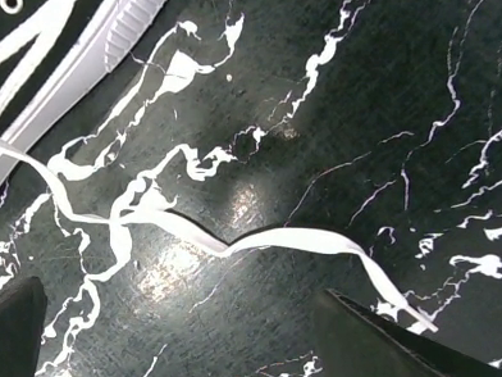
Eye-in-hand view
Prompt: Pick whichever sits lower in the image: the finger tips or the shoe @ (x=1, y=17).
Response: the finger tips

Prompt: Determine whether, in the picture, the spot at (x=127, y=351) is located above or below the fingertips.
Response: below

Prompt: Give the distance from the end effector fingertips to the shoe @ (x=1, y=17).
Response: 0.128 m

